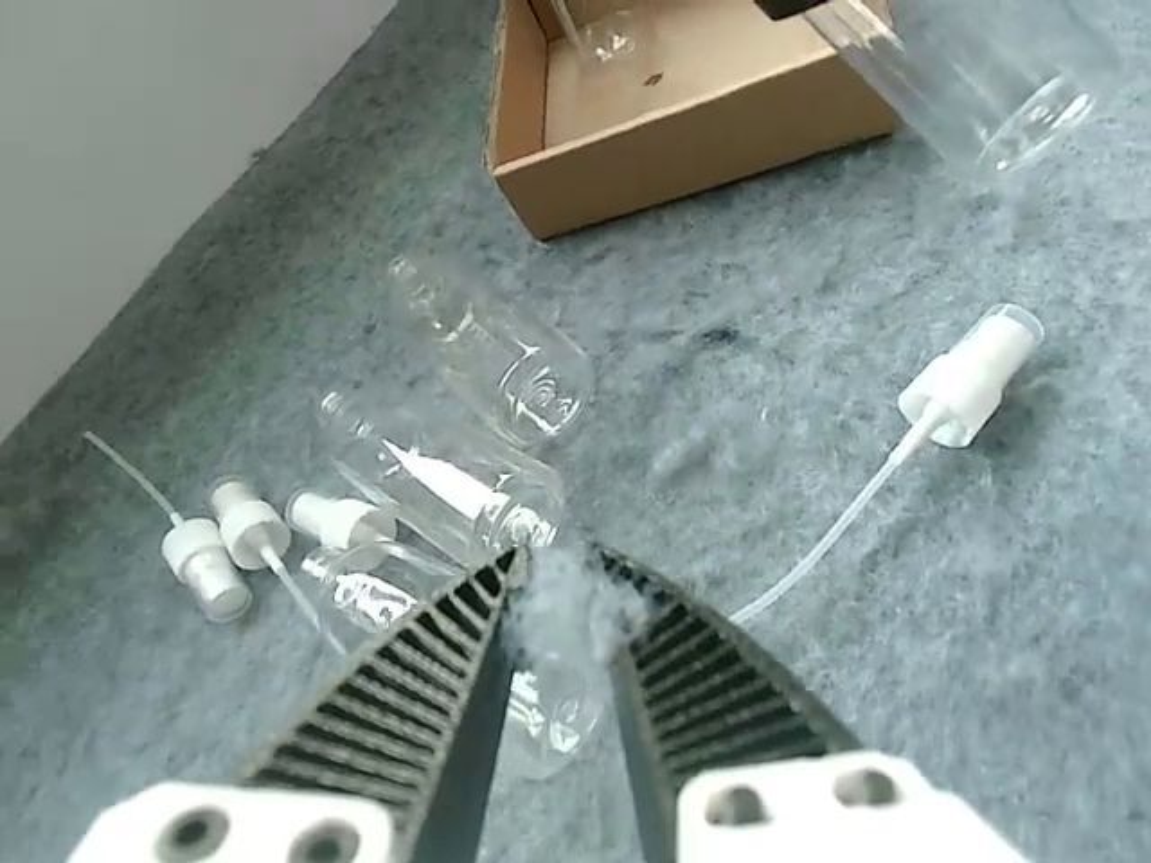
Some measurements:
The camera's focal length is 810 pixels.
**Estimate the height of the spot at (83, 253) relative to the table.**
30 millimetres

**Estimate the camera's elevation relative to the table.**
232 millimetres

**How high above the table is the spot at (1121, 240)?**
0 millimetres

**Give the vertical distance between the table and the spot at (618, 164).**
28 millimetres

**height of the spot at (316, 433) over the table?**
0 millimetres

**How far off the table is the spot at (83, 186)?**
53 millimetres

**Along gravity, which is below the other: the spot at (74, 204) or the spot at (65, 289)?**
the spot at (65, 289)

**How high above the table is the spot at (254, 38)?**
42 millimetres

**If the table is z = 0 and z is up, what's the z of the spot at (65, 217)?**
49 millimetres

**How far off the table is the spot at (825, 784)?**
147 millimetres

